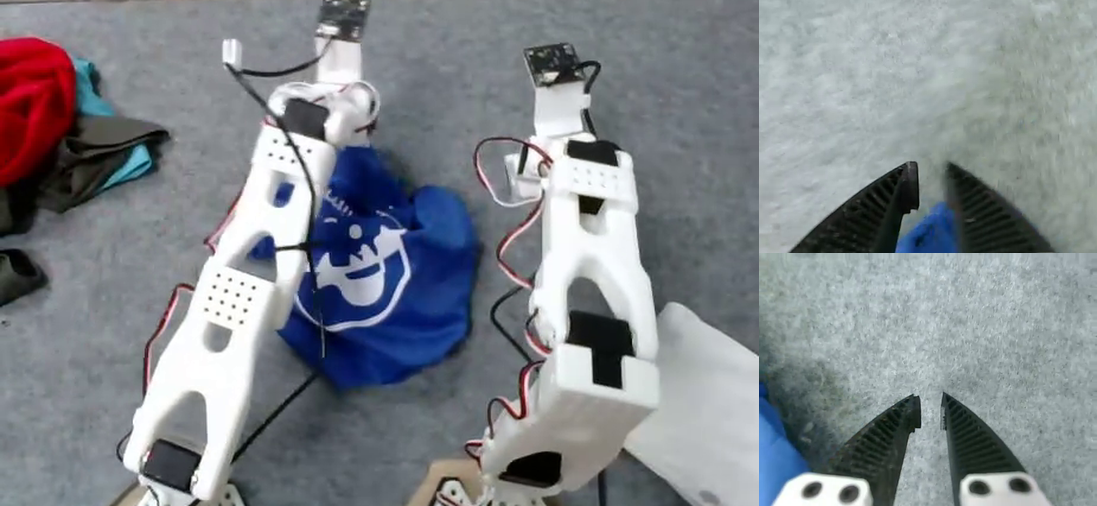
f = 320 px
how much farther the spot at [977, 0] is than the spot at [1068, 178] = 25 millimetres
direct distance the spot at [997, 101]–the spot at [1012, 59] = 26 millimetres
the spot at [997, 101] range from camera = 175 millimetres
camera-to-spot at [926, 56] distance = 181 millimetres
distance camera to the spot at [1012, 59] = 180 millimetres
depth reading for the spot at [979, 102] = 176 millimetres
